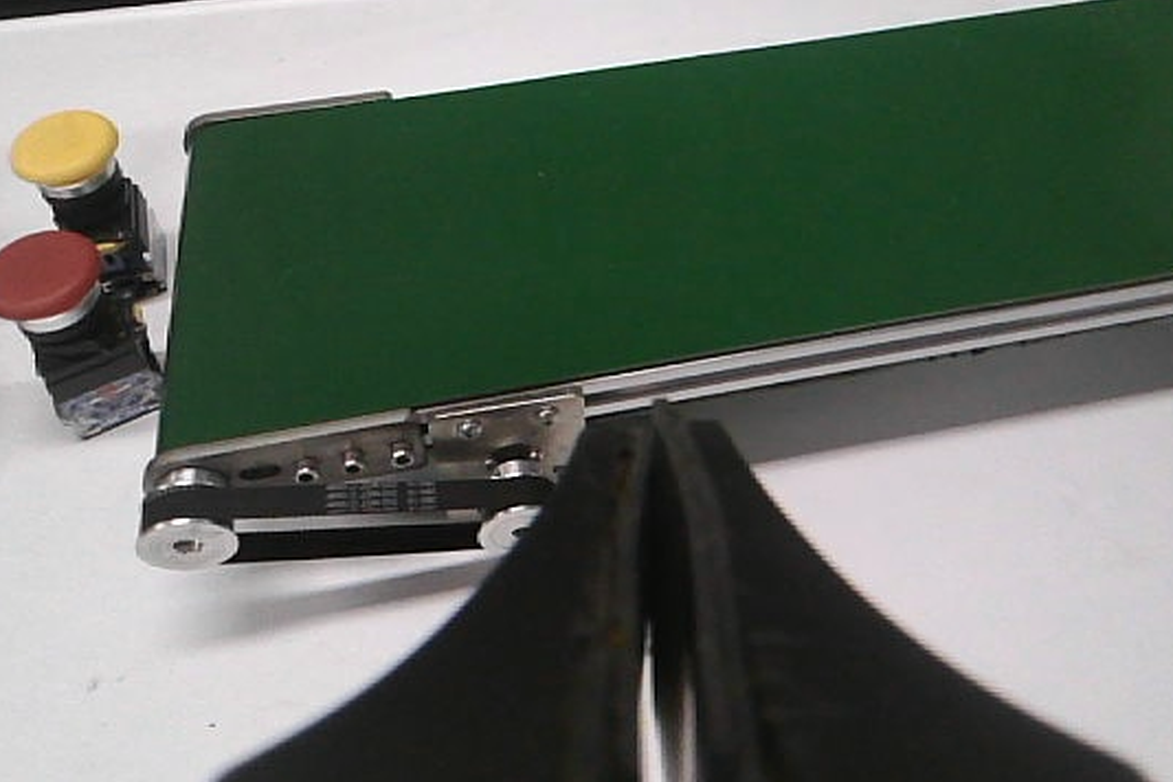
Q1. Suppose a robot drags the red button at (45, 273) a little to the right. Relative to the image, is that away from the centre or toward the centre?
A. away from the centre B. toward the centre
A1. B

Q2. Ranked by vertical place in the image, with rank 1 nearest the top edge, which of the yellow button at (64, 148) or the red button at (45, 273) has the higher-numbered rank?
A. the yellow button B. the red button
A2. B

